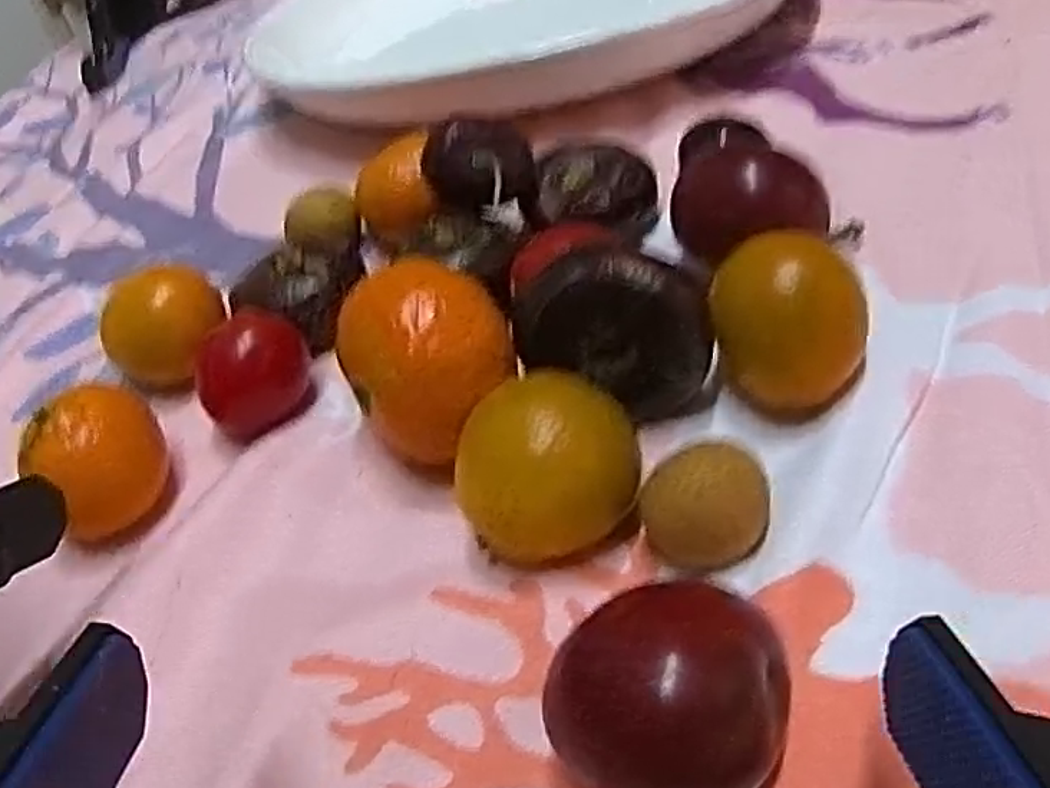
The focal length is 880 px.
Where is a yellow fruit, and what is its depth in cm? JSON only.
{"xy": [545, 467], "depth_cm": 16.3}
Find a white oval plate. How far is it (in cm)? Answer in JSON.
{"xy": [521, 6], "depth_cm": 40.6}
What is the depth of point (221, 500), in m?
0.212
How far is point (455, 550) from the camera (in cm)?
18.5
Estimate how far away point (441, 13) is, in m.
0.424
